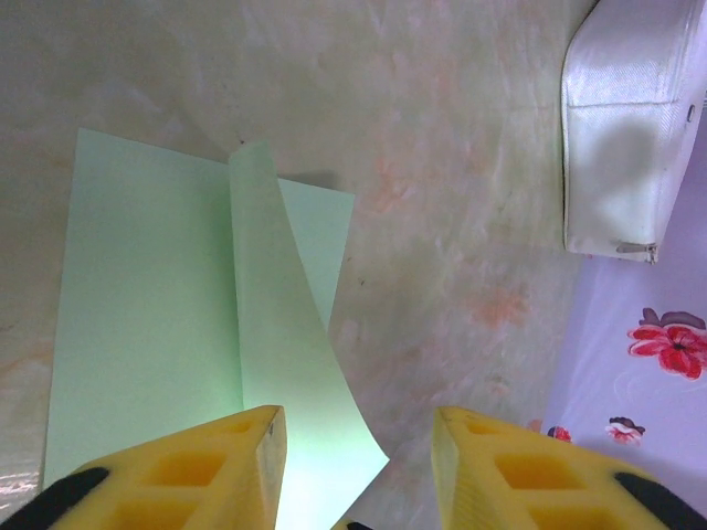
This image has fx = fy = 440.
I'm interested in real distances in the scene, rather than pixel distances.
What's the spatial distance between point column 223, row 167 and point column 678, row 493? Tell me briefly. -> Roughly 27.9 inches.
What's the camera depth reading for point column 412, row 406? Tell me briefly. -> Somewhere near 10.7 inches.
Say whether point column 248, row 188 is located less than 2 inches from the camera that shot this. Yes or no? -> no
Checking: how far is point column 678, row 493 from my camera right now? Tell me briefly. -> Looks like 22.0 inches.
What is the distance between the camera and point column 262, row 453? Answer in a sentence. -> It's about 3.0 inches away.
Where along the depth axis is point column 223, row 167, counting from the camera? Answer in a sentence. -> It's 5.3 inches away.
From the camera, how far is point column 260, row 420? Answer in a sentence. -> That's 3.2 inches.
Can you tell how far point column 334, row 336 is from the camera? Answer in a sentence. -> I'd say 7.7 inches.
